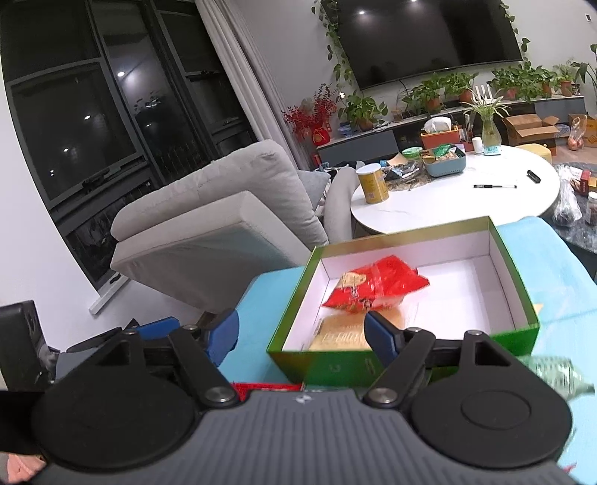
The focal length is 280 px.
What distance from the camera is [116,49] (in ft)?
3.575

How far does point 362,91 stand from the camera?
6.922 feet

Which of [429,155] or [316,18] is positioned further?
[316,18]

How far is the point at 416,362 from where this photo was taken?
0.069 meters

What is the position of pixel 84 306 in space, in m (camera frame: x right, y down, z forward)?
(-0.832, 0.226, 0.807)

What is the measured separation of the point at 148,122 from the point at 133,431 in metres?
1.793

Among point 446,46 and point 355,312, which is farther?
point 446,46

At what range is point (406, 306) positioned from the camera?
0.326 metres

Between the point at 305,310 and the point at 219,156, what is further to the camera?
the point at 219,156

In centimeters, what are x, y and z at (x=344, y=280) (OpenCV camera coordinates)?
(5.6, 4.2, 35.6)

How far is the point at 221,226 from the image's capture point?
49.8 centimetres

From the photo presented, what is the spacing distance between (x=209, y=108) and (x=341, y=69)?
117.0 centimetres

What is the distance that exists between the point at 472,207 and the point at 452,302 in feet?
1.495

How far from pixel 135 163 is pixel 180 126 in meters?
0.569

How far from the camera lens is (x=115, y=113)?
110.1 cm

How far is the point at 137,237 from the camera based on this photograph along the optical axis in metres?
0.654

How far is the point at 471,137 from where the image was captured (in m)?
0.972

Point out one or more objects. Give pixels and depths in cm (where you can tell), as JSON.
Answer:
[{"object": "grey sofa", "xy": [223, 220], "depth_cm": 49.8}, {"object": "green box", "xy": [335, 367], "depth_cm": 26.7}, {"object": "round white table", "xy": [459, 201], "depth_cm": 69.7}, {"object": "yellow can", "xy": [373, 183], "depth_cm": 86.9}, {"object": "red snack bag", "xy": [377, 285], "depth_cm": 32.2}, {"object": "red packet", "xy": [261, 388]}]
